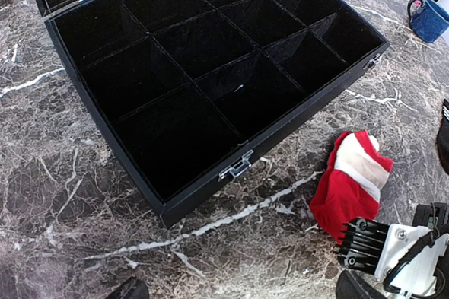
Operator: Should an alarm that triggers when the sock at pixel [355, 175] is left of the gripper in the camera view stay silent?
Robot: yes
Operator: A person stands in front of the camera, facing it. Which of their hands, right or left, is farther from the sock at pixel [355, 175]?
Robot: right
